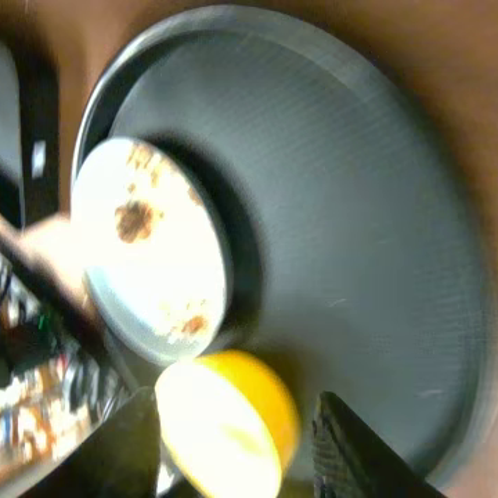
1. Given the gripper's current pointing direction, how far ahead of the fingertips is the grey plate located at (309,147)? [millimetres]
189 mm.
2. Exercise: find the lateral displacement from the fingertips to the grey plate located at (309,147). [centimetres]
4.3 cm to the right.
